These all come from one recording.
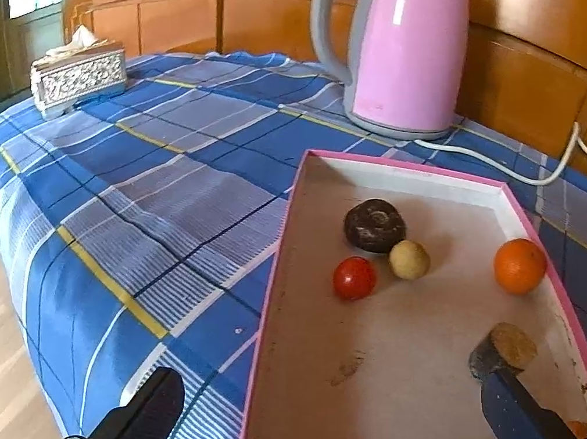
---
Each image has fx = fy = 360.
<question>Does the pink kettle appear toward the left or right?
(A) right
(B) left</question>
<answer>(A)</answer>
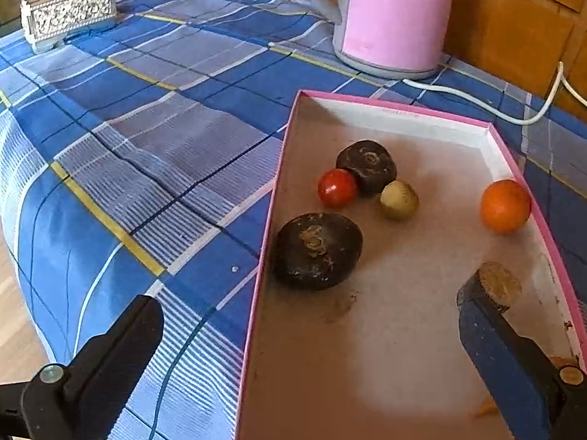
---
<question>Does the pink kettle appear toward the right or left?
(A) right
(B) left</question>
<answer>(A)</answer>
